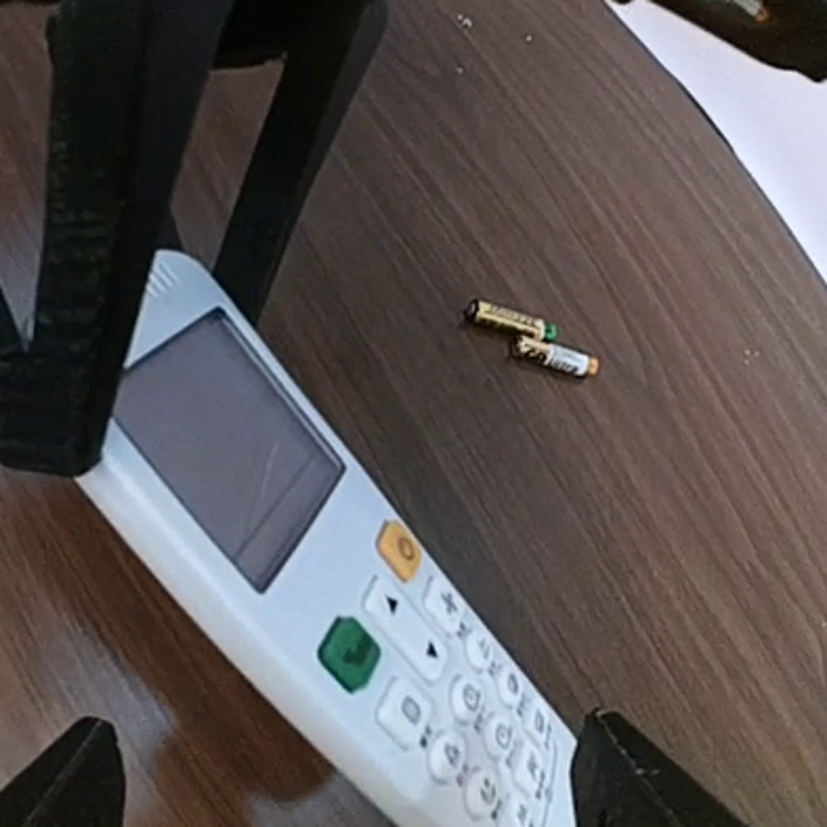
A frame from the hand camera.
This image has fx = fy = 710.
The gripper should point straight at the white remote control at (223, 479). How far must it move in each in-plane direction (centimeters)? No need to be exact. Just the number. Positive means right and up.
(-2, +3)
The white remote control at (223, 479): still ahead of the fingertips after they advance 5.7 cm in the direction they face? True or false?
False.
How far off is the battery at (488, 315) from whoever took this picture (centimeters)? No need to be exact. Just the number.
32
